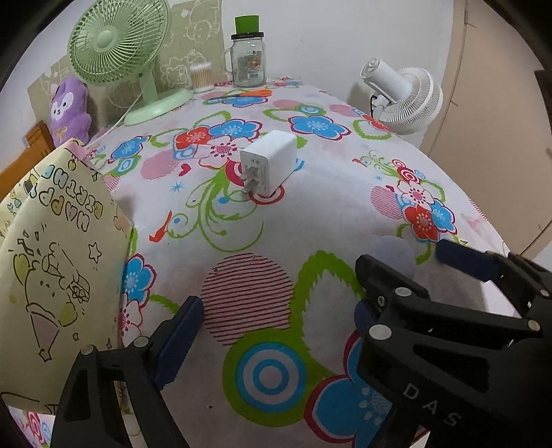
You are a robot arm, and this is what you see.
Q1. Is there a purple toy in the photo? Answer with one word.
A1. Yes

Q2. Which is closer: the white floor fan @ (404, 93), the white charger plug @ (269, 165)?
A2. Pretty sure it's the white charger plug.

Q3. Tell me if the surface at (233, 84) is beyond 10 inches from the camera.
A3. yes

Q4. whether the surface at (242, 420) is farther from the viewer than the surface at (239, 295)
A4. no

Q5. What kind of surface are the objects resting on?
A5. They are on a table covered with a white cloth that has a colourful floral pattern.

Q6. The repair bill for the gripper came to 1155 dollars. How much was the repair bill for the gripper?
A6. 1155 dollars

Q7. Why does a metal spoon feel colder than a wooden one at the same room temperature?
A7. Metal conducts heat away from your hand faster than wood does.

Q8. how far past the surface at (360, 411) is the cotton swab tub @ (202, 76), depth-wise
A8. 11.3 inches behind.

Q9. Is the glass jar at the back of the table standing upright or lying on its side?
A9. The glass jar is standing upright.

